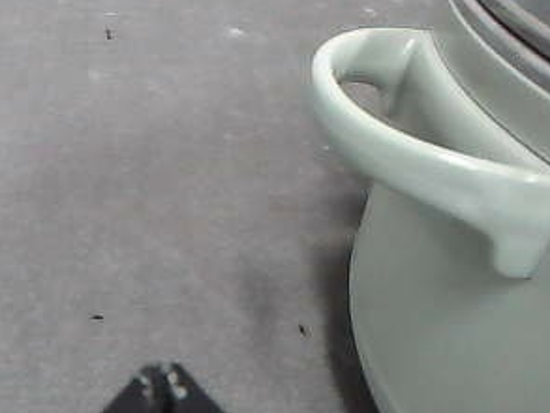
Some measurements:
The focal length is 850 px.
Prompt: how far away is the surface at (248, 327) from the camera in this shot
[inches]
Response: 12.0 in

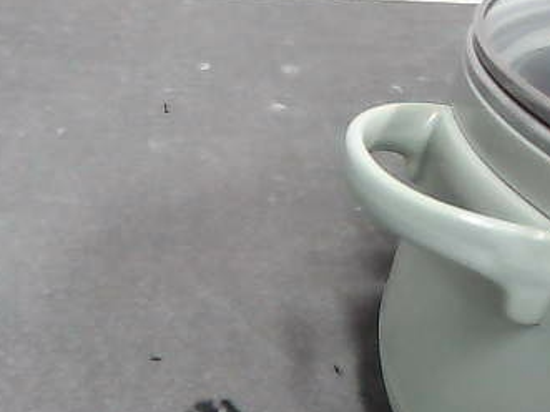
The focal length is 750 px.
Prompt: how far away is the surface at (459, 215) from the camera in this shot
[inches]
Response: 6.9 in

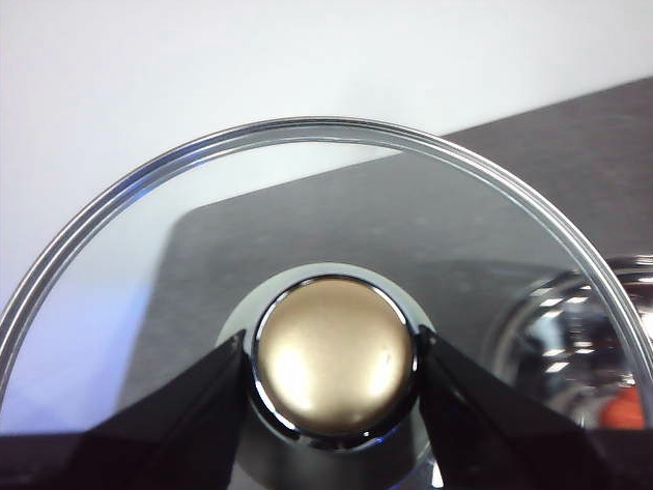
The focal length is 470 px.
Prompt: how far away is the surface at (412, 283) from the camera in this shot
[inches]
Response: 23.8 in

